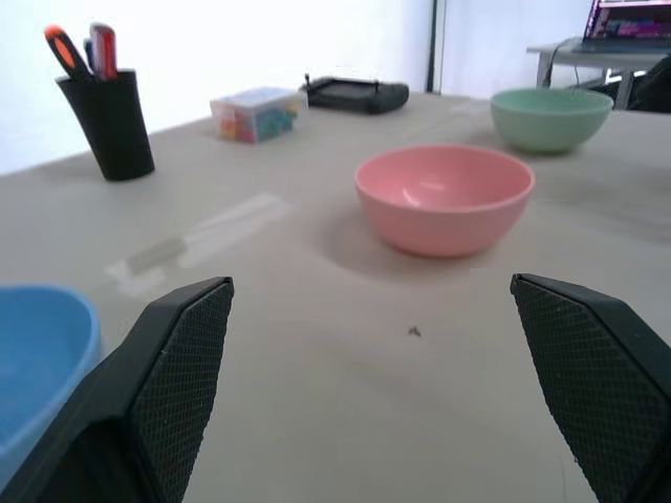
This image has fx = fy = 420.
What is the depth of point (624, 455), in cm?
6.4
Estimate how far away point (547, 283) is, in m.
0.090
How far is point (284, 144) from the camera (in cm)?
62.6
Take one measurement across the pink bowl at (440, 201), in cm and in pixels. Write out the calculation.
Real span: about 11.8 cm
Endpoints: (361, 201), (526, 201)
Span in the image = 526 - 361 = 165 px
